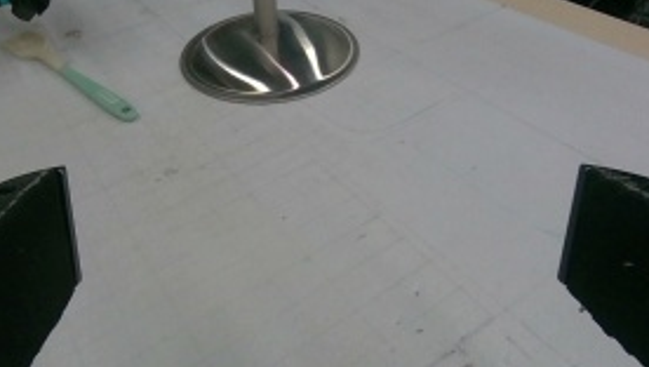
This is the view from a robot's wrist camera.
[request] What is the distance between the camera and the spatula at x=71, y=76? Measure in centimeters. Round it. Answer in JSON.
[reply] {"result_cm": 40}
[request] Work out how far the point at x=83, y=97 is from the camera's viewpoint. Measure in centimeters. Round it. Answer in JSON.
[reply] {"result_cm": 38}
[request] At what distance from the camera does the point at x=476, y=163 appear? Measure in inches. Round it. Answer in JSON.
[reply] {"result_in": 13}
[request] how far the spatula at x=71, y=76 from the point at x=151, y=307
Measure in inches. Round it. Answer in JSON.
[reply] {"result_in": 10}
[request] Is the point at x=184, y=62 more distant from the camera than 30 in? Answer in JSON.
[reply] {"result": false}
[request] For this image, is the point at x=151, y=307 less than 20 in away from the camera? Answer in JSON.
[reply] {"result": true}
